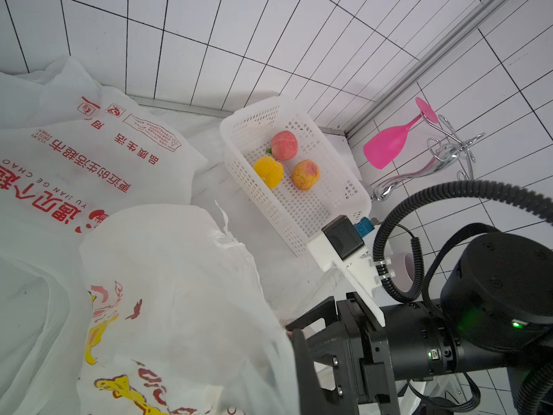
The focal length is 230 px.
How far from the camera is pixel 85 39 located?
0.39 meters

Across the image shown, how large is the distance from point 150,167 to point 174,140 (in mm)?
63

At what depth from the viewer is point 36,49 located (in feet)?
1.24

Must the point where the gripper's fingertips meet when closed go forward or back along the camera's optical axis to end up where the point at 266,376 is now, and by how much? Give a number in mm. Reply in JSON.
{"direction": "back", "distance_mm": 22}

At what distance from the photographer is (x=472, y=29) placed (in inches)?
23.00

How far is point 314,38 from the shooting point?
50.9 cm

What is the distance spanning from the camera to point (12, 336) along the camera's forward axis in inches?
10.60

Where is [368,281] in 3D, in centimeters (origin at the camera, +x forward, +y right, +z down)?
(20.7, 8.3, 6.2)

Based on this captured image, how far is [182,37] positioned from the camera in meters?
0.43

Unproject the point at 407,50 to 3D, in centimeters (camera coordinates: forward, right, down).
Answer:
(62.3, 35.6, -39.9)

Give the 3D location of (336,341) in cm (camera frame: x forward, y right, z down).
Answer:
(17.6, 4.6, 9.6)

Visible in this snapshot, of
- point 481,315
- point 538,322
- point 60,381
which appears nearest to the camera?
point 538,322

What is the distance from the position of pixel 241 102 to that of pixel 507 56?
0.65m

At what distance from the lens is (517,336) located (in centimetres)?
14.6

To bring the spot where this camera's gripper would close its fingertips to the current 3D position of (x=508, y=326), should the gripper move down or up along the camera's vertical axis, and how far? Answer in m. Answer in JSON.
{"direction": "down", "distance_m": 0.020}

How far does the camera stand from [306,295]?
51.1cm

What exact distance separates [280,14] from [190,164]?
1.035 ft

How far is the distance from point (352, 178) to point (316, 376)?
0.56 m

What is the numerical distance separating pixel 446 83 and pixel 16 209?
931 mm

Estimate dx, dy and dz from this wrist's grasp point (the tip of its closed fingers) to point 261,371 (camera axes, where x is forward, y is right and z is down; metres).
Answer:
(-0.013, -0.008, 0.003)

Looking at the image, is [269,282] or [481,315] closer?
[481,315]

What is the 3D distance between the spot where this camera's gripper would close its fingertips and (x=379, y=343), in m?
0.11

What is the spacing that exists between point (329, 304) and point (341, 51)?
55.9cm

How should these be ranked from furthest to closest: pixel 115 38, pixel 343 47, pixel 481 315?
pixel 343 47 > pixel 115 38 > pixel 481 315

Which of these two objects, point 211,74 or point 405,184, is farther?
point 405,184

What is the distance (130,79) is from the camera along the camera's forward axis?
0.47 m
